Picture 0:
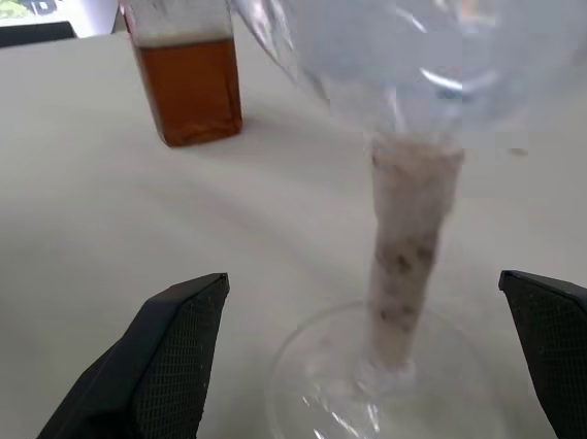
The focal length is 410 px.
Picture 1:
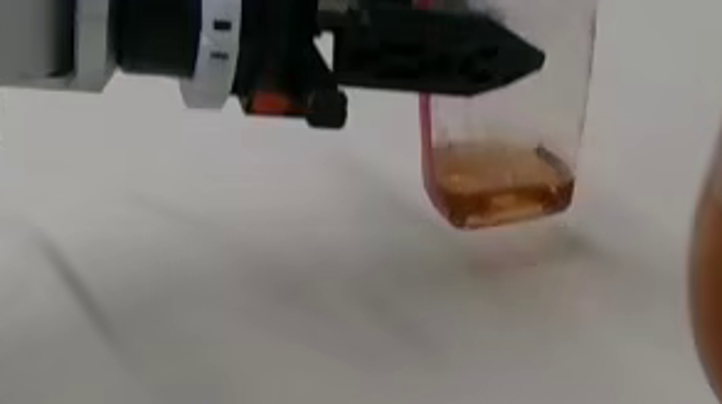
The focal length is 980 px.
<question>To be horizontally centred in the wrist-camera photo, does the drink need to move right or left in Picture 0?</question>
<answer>right</answer>
